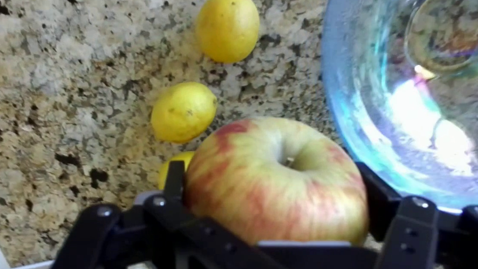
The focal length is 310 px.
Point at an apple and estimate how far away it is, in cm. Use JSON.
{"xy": [275, 187], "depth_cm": 11.4}
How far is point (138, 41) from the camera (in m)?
0.328
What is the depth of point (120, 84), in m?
0.345
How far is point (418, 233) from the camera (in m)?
0.093
